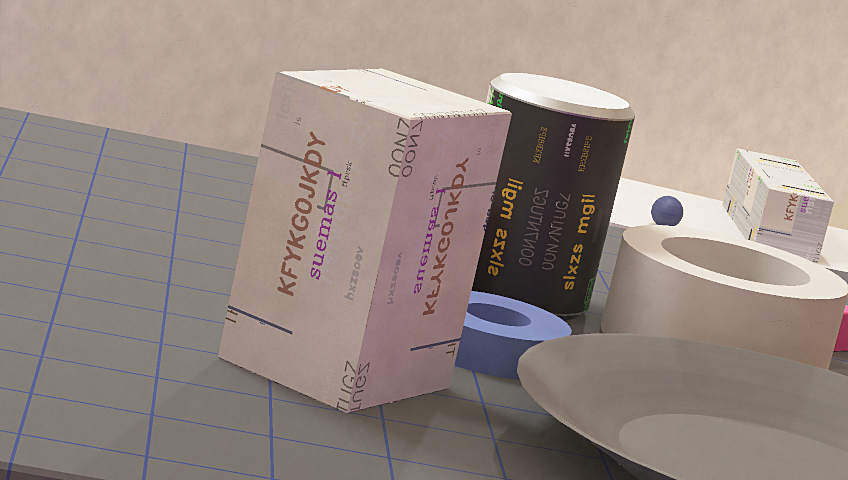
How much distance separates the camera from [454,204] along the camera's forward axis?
0.964m

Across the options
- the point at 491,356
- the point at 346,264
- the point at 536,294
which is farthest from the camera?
the point at 536,294

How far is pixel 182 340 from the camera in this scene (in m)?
0.995

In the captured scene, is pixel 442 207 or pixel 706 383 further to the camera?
pixel 706 383

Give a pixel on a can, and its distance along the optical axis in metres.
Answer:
(552, 191), 1.134 metres

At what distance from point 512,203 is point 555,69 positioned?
4.733m

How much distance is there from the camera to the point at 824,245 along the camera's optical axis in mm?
2598

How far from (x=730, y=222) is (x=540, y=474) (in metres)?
1.713

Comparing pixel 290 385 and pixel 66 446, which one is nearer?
pixel 66 446

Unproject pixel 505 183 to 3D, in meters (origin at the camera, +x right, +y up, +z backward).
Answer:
(0.040, 0.028, -1.139)

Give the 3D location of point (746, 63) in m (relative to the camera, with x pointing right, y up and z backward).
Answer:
(0.872, 0.477, -6.287)

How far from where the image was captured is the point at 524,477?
91.7cm

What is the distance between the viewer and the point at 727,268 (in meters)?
1.195

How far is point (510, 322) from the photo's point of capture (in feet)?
3.569

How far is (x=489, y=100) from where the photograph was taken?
1.152m

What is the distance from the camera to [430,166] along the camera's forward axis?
939 millimetres

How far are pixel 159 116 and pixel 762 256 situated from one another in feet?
13.204

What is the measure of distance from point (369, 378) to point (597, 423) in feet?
0.334
